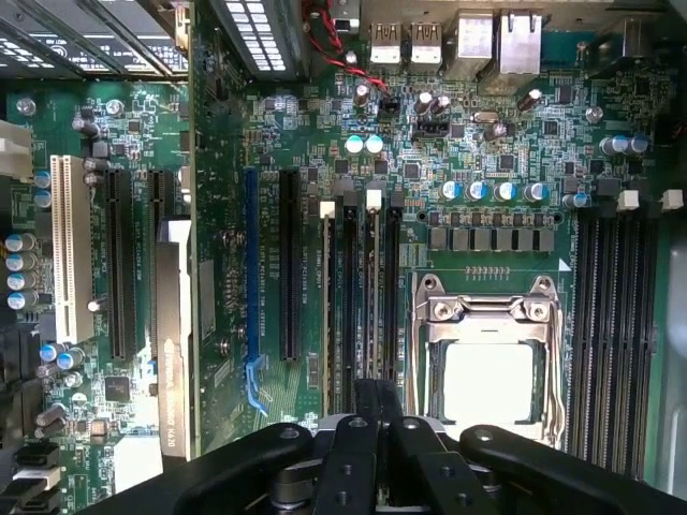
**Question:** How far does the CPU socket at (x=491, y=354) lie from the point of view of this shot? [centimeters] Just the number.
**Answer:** 20.2

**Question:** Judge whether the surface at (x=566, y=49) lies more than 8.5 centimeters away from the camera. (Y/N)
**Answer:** Y

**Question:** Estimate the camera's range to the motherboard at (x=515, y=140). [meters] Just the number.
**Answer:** 0.202

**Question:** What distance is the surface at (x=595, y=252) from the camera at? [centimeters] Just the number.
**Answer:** 20.4

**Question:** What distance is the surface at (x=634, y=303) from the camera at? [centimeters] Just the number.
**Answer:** 20.8

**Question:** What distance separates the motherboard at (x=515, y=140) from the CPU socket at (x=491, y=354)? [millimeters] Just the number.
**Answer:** 104

